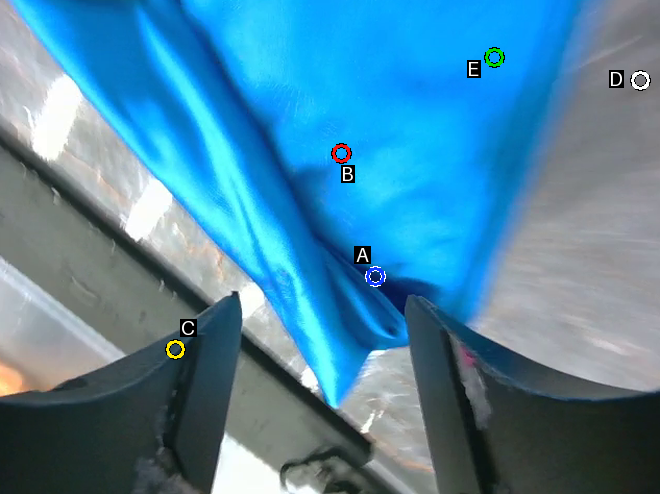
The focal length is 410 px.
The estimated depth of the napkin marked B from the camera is nineteen centimetres.
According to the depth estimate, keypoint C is nine centimetres from the camera.
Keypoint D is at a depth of fourteen centimetres.
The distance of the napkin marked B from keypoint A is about seven centimetres.
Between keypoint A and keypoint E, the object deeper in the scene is keypoint A.
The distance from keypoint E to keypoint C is fifteen centimetres.
